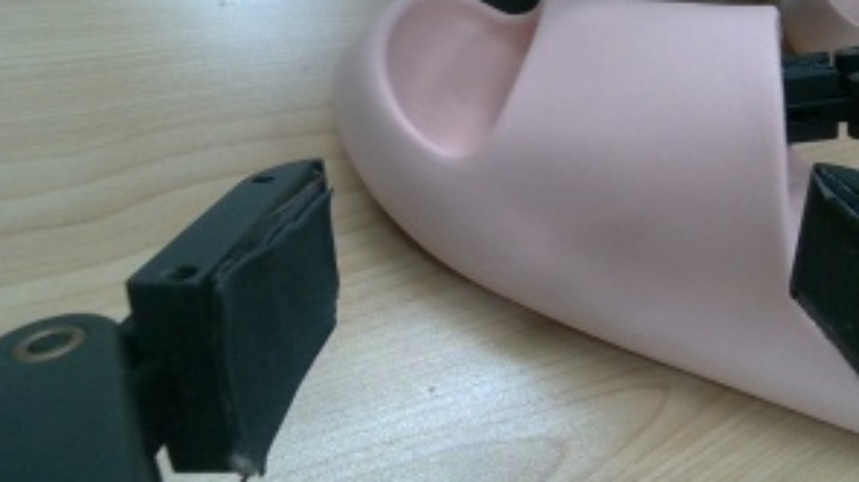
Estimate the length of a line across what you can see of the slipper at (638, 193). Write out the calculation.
Actual size ≈ 10.0 cm
Opposite edges: (588, 332), (706, 7)
Size in the image = √((706 − 588)² + (332 − 7)²) = 346 px
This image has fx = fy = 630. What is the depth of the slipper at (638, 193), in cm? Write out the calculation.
Distance = focal length × actual size / size in the image = 630 × 10.0 / 346 = 18.2 cm
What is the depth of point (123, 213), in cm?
17.9
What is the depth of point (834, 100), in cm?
19.5
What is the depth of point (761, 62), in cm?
16.3
